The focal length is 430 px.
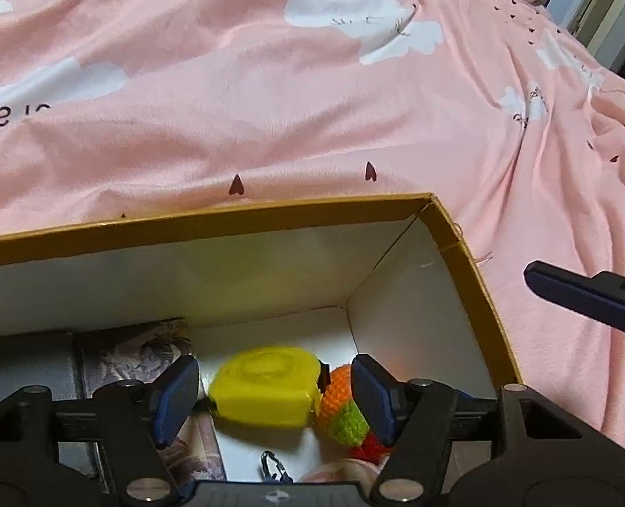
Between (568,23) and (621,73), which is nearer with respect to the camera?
(621,73)

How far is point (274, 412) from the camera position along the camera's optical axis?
0.630ft

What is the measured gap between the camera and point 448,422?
8.2cm

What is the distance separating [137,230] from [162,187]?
5.22 inches

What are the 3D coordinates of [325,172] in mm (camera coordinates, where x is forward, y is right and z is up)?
(298, 9, 56)

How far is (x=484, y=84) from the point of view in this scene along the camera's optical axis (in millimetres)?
493

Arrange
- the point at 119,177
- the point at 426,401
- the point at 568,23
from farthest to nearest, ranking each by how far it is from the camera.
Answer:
the point at 568,23
the point at 119,177
the point at 426,401

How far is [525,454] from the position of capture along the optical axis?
63mm

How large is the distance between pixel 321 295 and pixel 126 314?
0.354 ft

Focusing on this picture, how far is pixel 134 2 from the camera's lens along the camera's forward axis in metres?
0.31

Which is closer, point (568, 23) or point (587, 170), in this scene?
point (587, 170)

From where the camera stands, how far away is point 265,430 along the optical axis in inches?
8.42

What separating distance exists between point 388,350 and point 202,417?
4.10 inches

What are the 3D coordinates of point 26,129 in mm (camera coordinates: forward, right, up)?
(231, -188, 85)

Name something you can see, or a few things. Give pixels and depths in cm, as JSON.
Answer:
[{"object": "picture card", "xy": [137, 349], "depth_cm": 19.5}, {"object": "yellow tape measure", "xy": [263, 389], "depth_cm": 19.2}, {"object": "orange-rimmed white box", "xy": [159, 229], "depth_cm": 13.8}, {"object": "pink duvet", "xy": [274, 79], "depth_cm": 32.5}, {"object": "metal clip", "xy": [271, 464], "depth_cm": 20.5}, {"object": "grey box", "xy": [9, 367], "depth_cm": 15.9}]

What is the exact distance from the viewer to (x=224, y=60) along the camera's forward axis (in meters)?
0.31

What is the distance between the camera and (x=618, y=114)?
0.51 m

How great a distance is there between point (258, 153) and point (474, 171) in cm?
20.4
